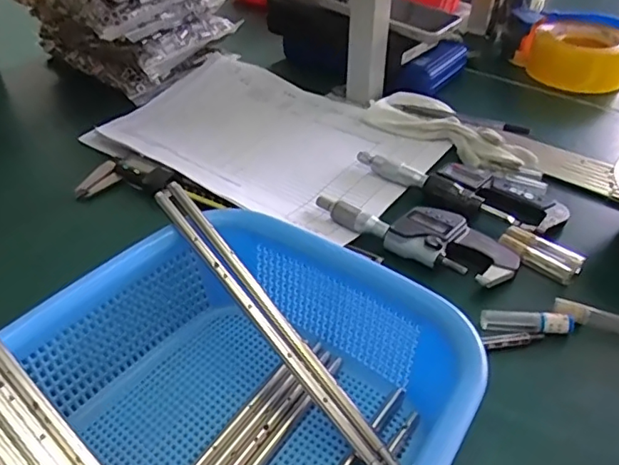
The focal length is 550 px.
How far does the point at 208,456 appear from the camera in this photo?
0.293 meters

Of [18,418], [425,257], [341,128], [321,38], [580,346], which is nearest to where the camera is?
[18,418]

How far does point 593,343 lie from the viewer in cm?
36.4

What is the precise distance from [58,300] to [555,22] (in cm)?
62.6

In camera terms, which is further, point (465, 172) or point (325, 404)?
point (465, 172)

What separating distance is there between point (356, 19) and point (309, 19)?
0.098m

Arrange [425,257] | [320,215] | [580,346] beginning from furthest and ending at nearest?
[320,215] → [425,257] → [580,346]

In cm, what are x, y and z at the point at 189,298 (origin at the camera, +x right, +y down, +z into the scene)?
(-7.4, 4.0, 34.0)

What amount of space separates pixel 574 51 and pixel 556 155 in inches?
7.50

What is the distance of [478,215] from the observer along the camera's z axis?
461 millimetres

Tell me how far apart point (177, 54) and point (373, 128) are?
0.234 m

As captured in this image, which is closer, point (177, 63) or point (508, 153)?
point (508, 153)

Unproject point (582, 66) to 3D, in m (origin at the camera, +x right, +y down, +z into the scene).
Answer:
(0.317, -0.192, 0.641)

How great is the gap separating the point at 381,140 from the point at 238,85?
0.179 meters

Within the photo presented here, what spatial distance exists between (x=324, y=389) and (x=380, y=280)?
0.218ft

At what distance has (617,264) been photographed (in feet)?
1.407

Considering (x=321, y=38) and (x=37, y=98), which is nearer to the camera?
(x=321, y=38)

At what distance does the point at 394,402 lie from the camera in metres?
0.324

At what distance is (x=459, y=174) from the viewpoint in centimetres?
47.9

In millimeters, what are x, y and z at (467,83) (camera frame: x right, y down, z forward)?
(190, -180, 668)

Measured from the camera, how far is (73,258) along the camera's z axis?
0.790 metres

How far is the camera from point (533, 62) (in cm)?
67.6

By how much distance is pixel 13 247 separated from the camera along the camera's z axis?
747mm
